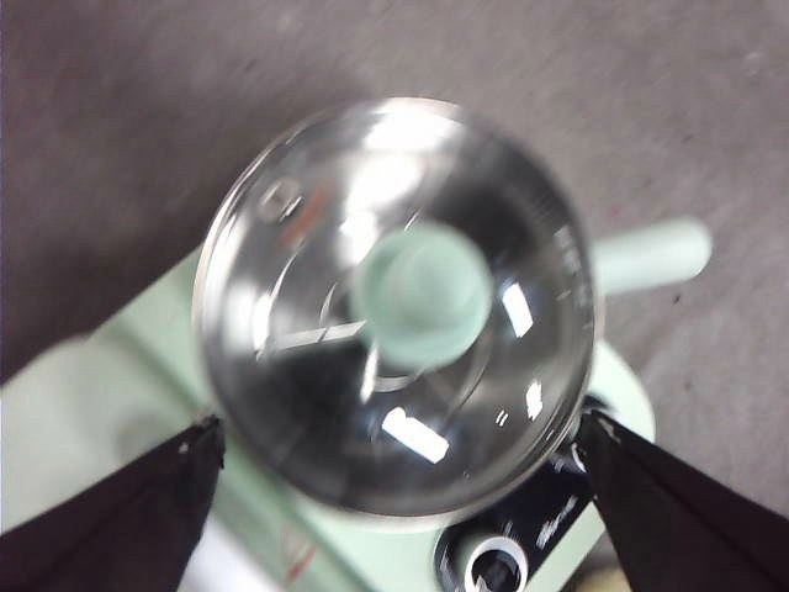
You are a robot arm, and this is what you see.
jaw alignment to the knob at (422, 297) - right by 0.5 centimetres, then up by 1.0 centimetres
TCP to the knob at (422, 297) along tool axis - 5.8 centimetres
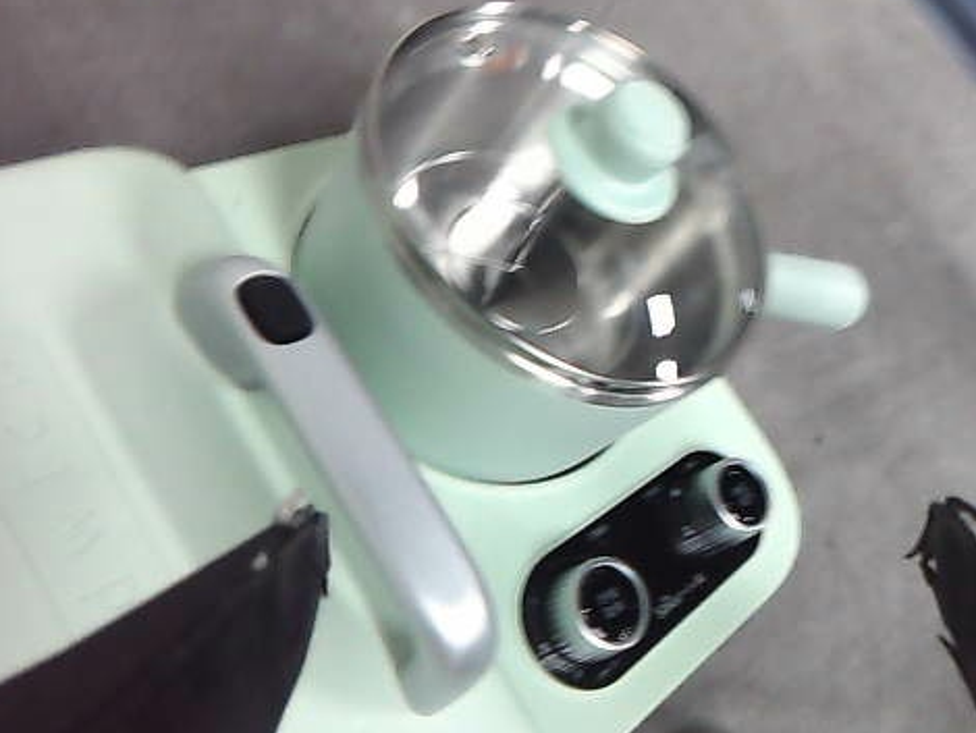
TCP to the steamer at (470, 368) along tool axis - 16.2 centimetres
